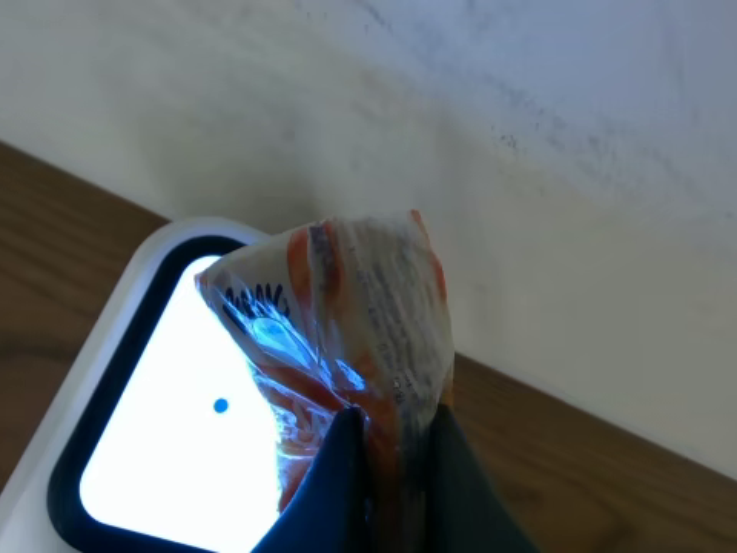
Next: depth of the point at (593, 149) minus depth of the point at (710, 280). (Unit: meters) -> -0.040 meters
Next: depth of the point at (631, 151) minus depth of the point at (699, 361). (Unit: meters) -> -0.089 meters
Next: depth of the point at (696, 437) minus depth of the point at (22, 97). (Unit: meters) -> 0.124 meters
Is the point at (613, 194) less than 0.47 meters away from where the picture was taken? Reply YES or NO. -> YES
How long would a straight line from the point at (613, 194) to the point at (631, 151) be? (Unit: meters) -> 0.021 meters
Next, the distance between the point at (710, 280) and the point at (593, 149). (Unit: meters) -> 0.098 meters
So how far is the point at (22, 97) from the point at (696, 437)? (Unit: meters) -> 0.431 meters
